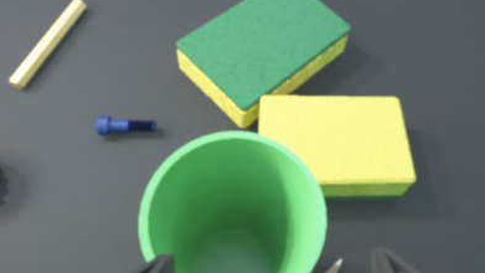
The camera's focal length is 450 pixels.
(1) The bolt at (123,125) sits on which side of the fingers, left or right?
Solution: left
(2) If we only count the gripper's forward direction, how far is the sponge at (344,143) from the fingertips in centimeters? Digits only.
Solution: 14
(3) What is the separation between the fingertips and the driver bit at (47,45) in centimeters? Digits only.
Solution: 25
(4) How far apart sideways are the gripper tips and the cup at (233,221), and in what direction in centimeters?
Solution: left 3
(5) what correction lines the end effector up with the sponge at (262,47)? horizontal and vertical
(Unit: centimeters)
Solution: left 2, then up 5
